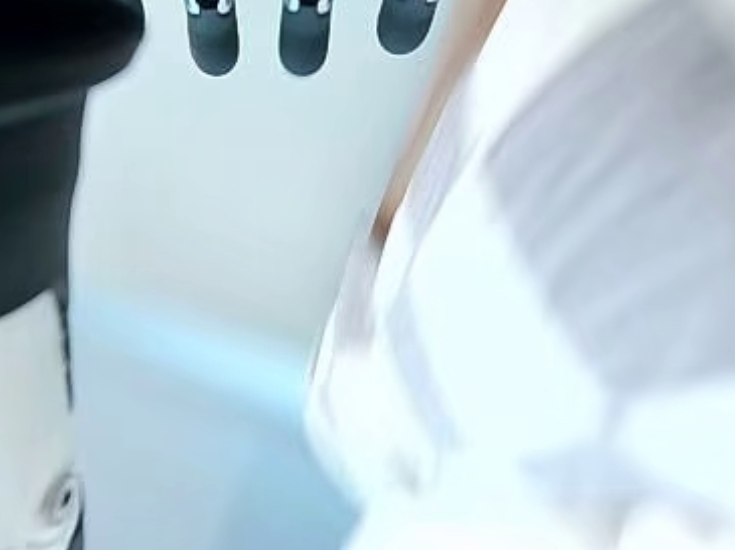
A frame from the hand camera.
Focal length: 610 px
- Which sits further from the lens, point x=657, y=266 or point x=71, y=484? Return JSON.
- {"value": "point x=657, y=266"}
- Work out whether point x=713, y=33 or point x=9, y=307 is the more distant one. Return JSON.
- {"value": "point x=713, y=33"}
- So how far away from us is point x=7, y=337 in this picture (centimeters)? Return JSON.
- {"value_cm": 6.1}
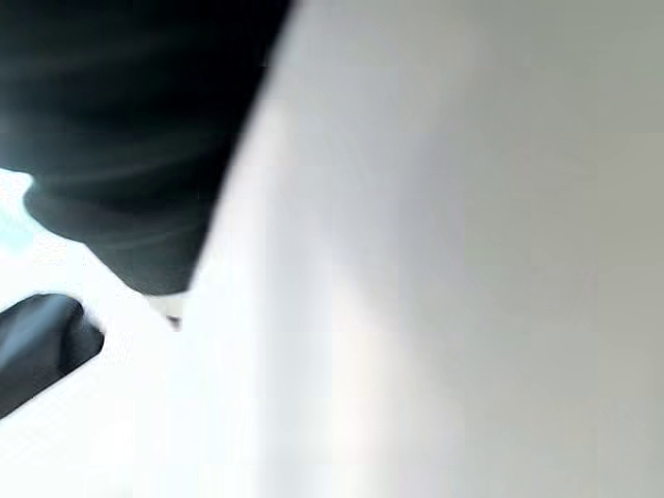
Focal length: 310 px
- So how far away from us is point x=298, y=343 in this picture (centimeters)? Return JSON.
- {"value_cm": 9.4}
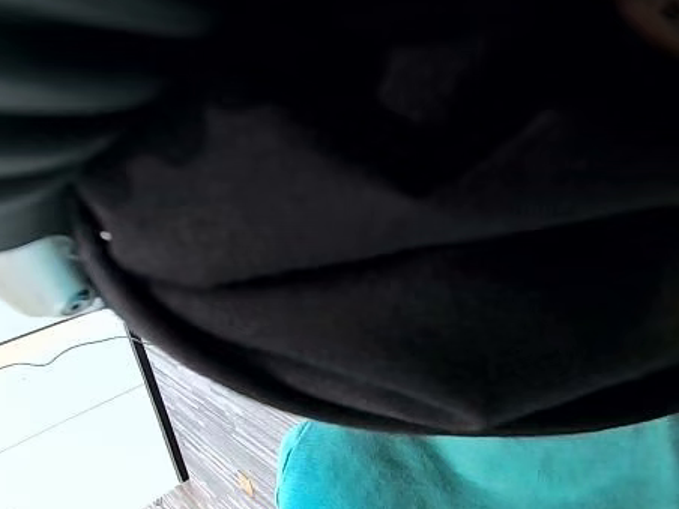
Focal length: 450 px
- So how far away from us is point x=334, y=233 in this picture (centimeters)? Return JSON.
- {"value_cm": 6.8}
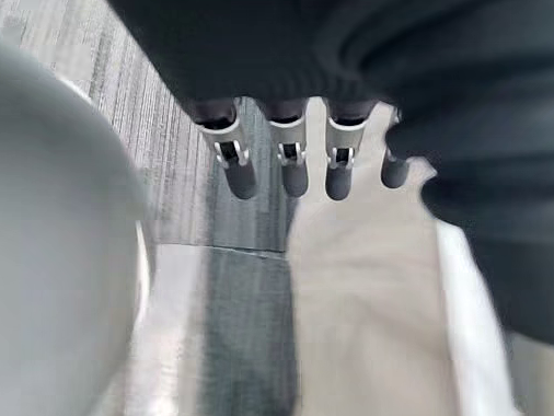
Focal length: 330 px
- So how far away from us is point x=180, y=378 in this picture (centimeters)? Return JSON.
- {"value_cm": 49.9}
